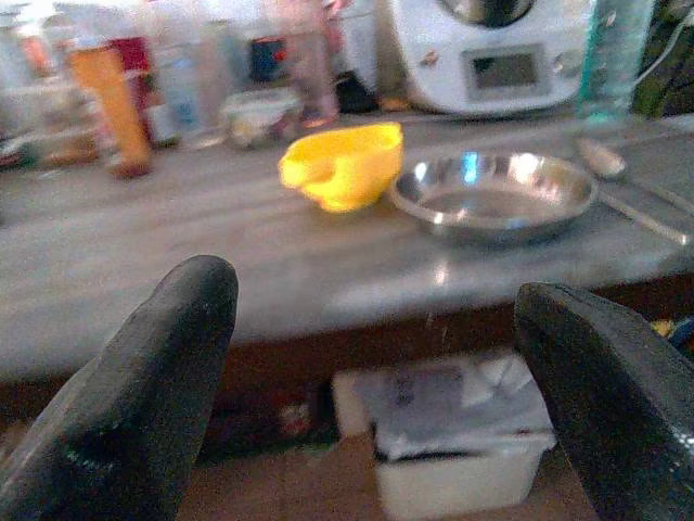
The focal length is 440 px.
Find the depth of the spot at pixel (600, 20). I need it in inches. Tell me briefly.
=> 21.9 inches, roughly.
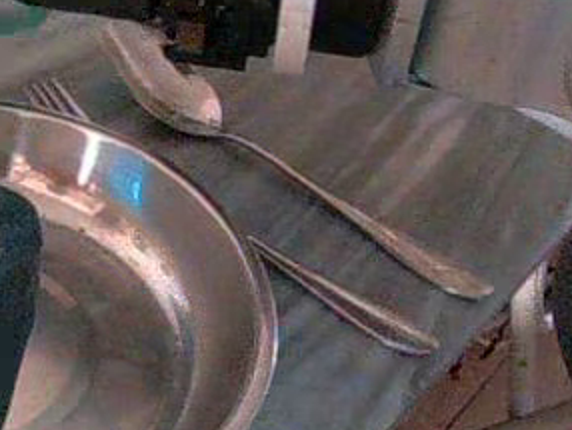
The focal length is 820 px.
Find the depth of the spot at pixel (265, 333). I need it in inches. Tell me briefly.
=> 8.6 inches, roughly.
